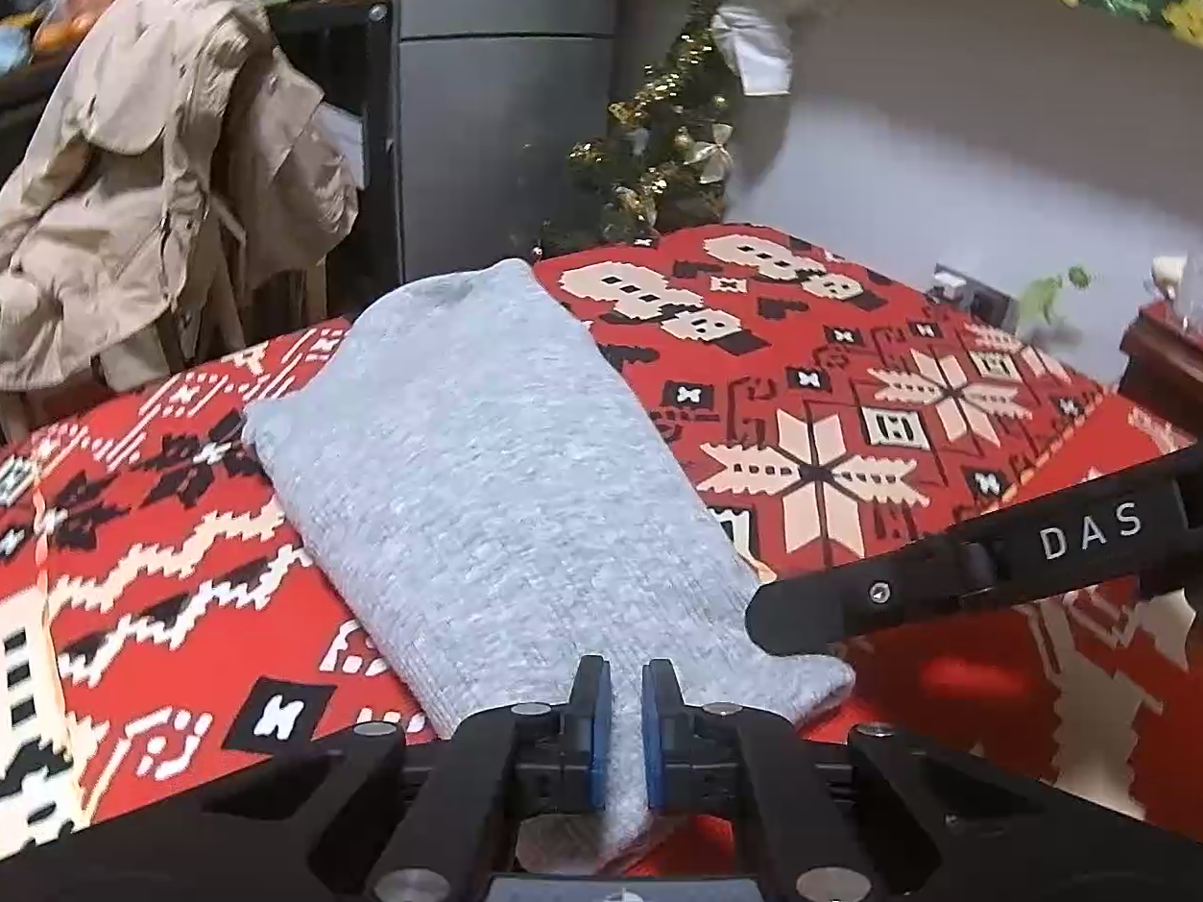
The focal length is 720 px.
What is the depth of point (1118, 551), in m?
0.116
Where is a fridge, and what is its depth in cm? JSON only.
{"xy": [500, 35], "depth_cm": 118.8}
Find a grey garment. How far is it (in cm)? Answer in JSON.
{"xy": [511, 497], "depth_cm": 20.9}
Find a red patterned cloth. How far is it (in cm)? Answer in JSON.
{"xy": [868, 420], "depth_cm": 32.6}
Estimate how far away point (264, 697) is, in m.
0.184
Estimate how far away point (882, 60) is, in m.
0.977
